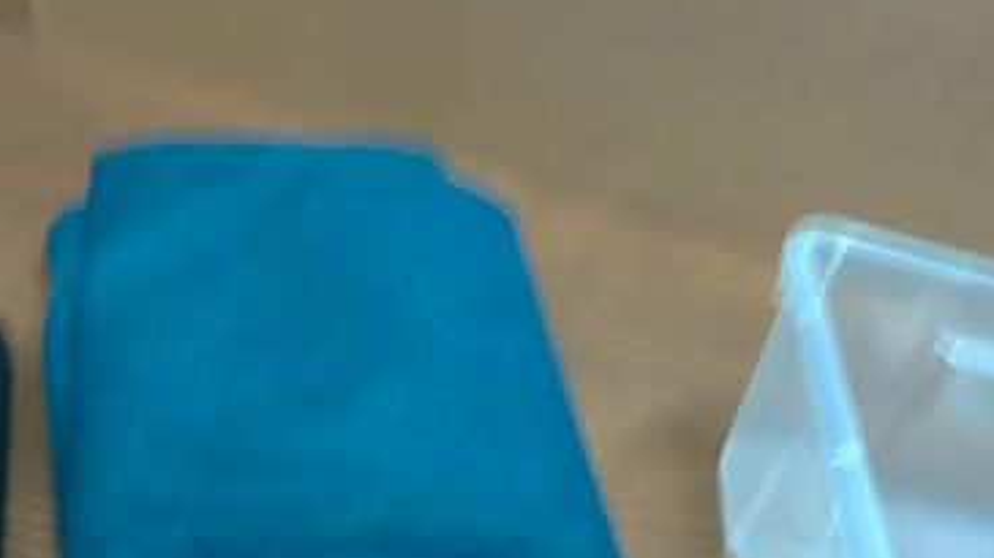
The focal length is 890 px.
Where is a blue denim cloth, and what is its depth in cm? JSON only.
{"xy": [336, 521], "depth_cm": 31.7}
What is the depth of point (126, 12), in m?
0.640
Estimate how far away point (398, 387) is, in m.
0.373
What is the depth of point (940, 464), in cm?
46.7
